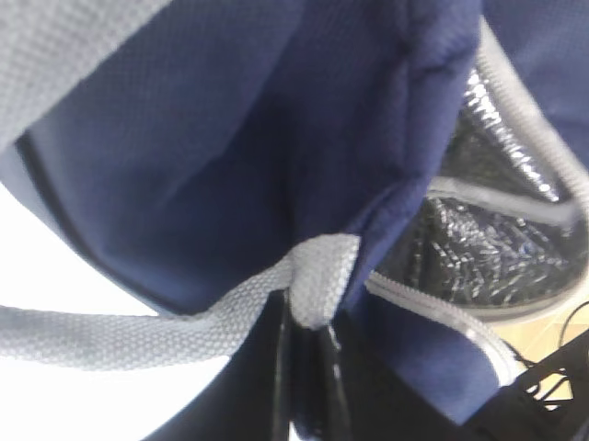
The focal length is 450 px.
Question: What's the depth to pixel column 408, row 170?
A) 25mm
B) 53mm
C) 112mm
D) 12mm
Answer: C

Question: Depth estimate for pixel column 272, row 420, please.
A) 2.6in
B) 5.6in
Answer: A

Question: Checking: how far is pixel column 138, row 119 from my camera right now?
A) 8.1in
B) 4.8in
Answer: B

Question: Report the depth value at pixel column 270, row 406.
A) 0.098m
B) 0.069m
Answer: B

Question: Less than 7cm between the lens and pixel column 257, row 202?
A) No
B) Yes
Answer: A

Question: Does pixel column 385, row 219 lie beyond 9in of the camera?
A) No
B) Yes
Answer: A

